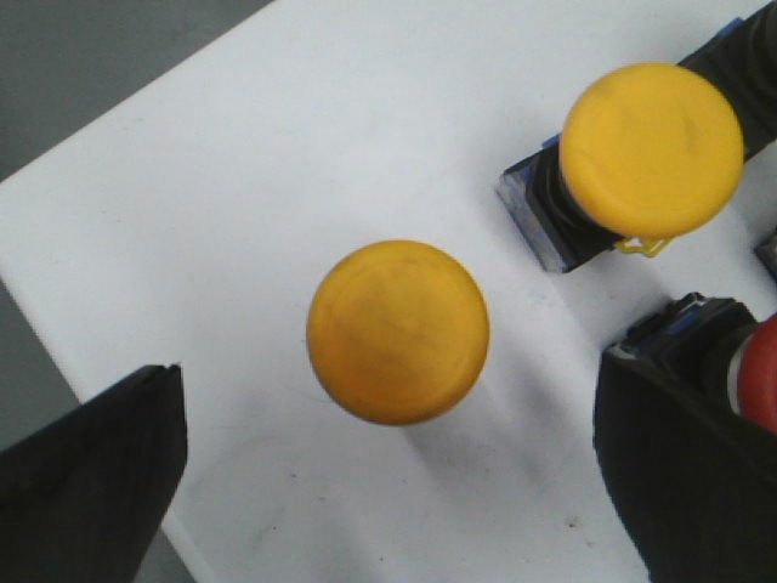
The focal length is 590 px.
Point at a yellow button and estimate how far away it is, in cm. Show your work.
Location: (397, 321)
Edge pixels: (398, 241), (398, 424)
Size in the image = 424 - 241 = 183 px
True size ≈ 3.7 cm
Depth = focal length × true size / size in the image = 590 × 3.7 / 183 = 11.9 cm
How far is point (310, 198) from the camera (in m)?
0.200
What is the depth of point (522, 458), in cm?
19.1
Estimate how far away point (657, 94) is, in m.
0.127
